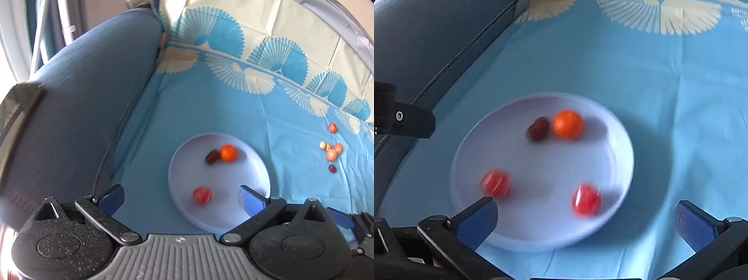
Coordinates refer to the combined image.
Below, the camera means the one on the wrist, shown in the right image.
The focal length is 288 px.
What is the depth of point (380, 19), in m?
0.303
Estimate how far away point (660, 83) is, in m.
0.393
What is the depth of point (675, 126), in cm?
34.2
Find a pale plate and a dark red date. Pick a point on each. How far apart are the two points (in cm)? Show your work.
Pale plate: pixel (616, 146), depth ~ 30.9 cm
Dark red date: pixel (538, 130), depth ~ 32.8 cm
Difference across the image ~ 8.9 cm
Depth difference = 32.8 - 30.9 = 1.9 cm
Total distance = sqrt(difference across the image**2 + depth difference**2) = sqrt(8.9**2 + 1.9**2) = 9.1 cm
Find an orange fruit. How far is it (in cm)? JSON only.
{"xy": [568, 125], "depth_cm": 32.1}
